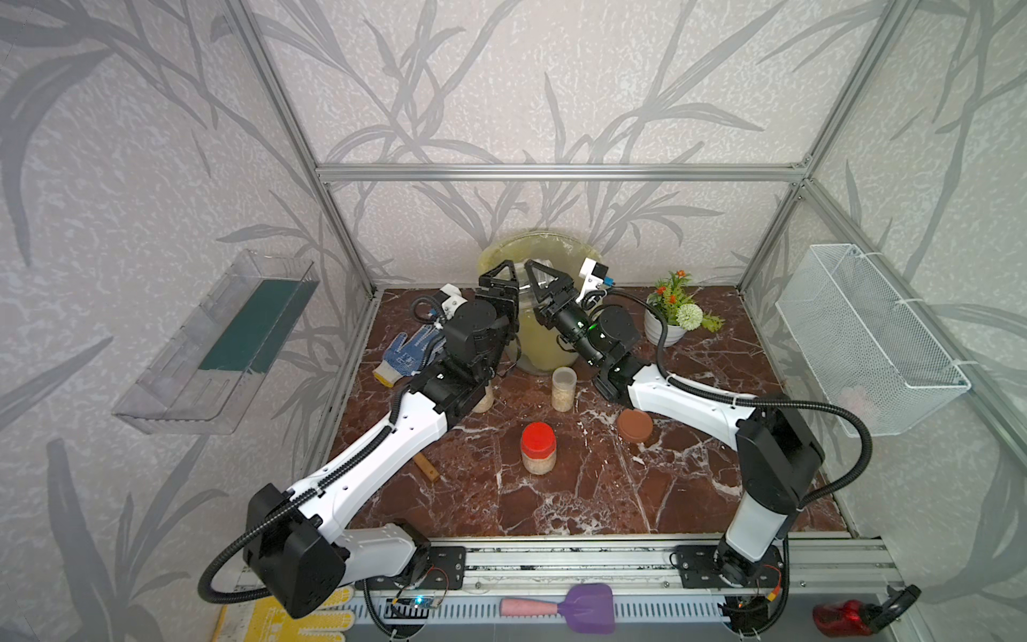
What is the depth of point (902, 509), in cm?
74.2
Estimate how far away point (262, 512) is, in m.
0.401
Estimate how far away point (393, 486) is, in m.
0.856
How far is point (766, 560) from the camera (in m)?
0.758
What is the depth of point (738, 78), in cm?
82.5
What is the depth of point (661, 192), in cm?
103.3
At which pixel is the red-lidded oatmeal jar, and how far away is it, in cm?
(538, 442), 78.0 cm
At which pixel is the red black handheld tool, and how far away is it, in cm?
(852, 613), 63.2 cm
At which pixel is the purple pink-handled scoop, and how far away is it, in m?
(587, 609), 0.706 m
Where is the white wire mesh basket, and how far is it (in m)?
(893, 377), 0.615 m
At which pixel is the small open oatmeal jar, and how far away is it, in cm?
(564, 386), 91.6 cm
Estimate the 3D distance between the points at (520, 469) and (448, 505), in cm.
16.8
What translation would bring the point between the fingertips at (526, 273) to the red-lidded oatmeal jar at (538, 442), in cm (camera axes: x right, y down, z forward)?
2.1, 32.7, 6.7
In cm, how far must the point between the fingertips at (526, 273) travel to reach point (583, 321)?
13.9
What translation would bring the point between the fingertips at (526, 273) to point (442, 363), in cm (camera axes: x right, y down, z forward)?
-11.9, 15.0, -13.5
